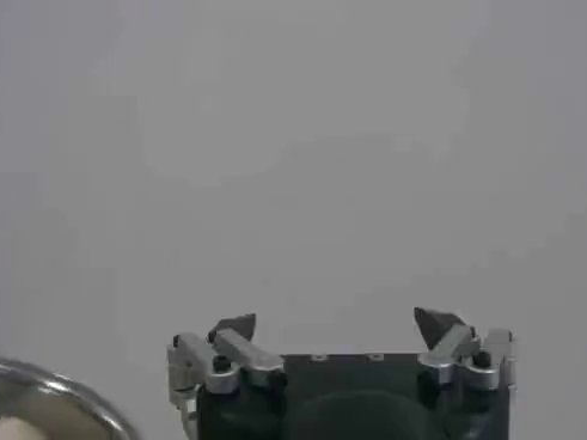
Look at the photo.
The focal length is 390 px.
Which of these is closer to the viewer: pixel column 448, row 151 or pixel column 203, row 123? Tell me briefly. Pixel column 448, row 151, I think.
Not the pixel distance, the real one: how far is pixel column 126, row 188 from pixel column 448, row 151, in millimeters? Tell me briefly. Around 516 mm.
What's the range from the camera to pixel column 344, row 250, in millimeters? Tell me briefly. Somewhere near 525 mm.
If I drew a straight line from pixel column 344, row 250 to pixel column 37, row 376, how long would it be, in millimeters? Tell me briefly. Approximately 360 mm.
